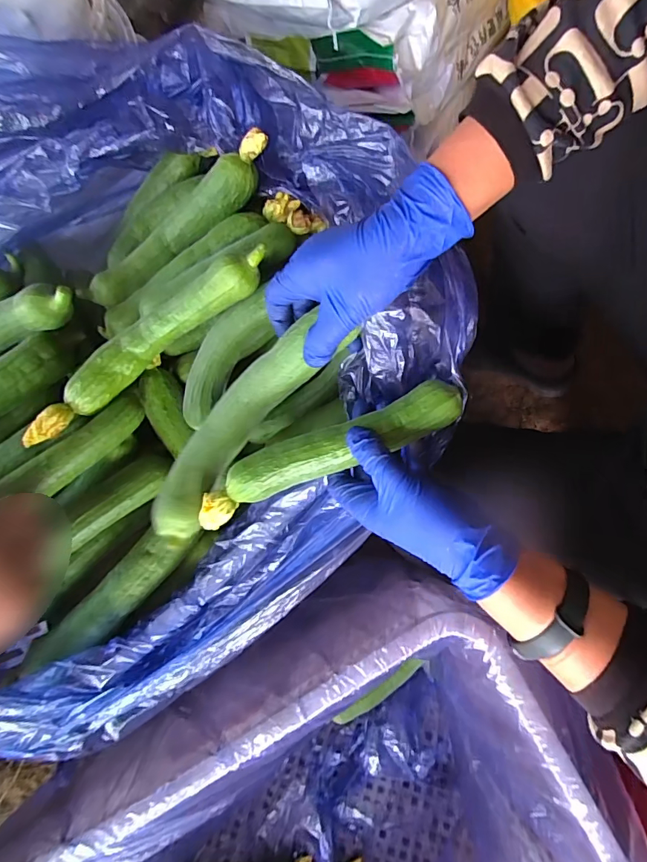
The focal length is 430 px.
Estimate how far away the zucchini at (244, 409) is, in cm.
35.2
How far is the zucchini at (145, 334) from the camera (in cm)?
38.5
